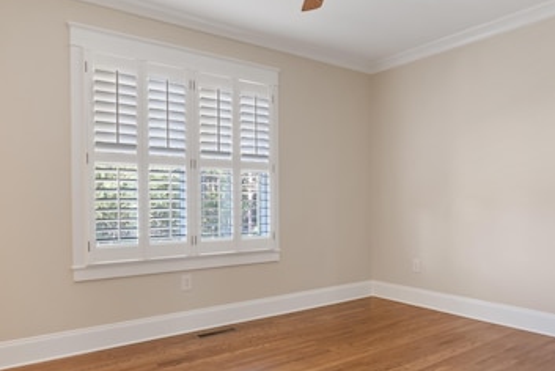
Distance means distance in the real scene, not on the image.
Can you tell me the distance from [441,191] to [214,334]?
8.48 feet

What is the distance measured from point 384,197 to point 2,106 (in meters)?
3.64

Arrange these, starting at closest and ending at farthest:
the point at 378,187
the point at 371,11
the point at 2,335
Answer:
the point at 2,335 → the point at 371,11 → the point at 378,187

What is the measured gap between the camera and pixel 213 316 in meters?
3.87

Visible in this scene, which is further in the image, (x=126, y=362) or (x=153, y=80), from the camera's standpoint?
(x=153, y=80)

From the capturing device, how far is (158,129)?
3.64 m

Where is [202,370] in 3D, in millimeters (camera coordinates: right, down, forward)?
(-488, 1232, 2862)

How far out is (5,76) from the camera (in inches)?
124

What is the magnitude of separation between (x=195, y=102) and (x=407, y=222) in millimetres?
2527

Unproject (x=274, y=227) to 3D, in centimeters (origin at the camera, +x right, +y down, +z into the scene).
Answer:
(-1, 42, 429)

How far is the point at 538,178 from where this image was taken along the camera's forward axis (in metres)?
3.48

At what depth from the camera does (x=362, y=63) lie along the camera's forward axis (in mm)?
4980

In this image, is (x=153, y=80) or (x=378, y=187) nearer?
(x=153, y=80)

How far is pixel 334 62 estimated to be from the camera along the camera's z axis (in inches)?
188

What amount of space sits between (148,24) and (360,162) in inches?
103

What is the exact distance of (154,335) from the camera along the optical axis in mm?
3582

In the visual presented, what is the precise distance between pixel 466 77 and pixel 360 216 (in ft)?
6.10

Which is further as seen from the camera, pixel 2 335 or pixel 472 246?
pixel 472 246

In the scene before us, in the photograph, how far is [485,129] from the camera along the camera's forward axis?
3.90 metres

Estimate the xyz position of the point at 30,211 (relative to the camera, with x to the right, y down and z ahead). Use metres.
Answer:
(-1.71, 0.19, 3.20)

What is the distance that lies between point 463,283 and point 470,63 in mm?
2115

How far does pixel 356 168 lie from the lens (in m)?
4.95

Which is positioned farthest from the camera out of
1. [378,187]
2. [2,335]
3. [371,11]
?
[378,187]
